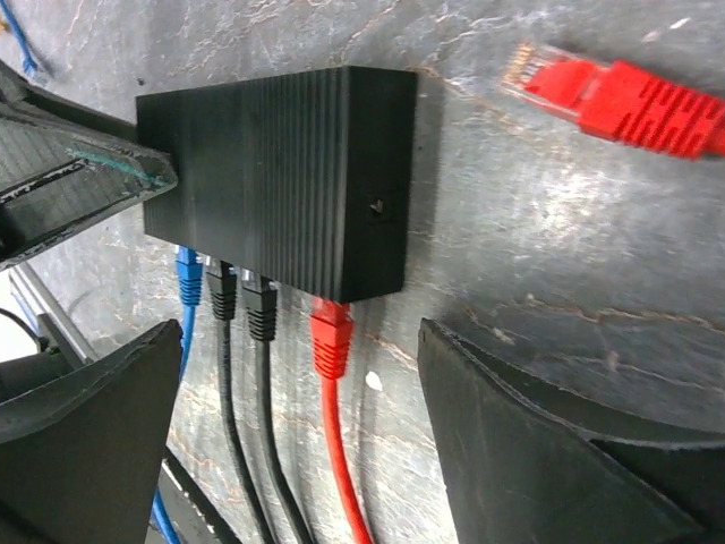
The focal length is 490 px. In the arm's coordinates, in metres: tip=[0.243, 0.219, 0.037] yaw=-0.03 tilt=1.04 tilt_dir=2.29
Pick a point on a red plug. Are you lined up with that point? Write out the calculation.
Red plug: pixel (631, 108)
Spot straight below the gripper: (341, 318)
Error right in the picture ≈ 0.076 m
Error up in the picture ≈ 0.059 m
Picture right, in the arm's axes = (cos(yaw), sin(yaw)) = (cos(-0.03), sin(-0.03)) = (1.000, -0.030)
Picture up, in the arm's axes = (-sin(yaw), cos(yaw)) = (0.030, 1.000)
Move = error right × picture right + error up × picture up = 0.076 × (1.000, -0.030) + 0.059 × (0.030, 1.000) = (0.078, 0.057) m
New position = tip + move = (0.243, 0.219) + (0.078, 0.057) = (0.321, 0.276) m
Length of the move = √(0.078² + 0.057²) = 0.097 m
Lined up (within 0.02 m)? 0.097 ≥ 0.02, so no
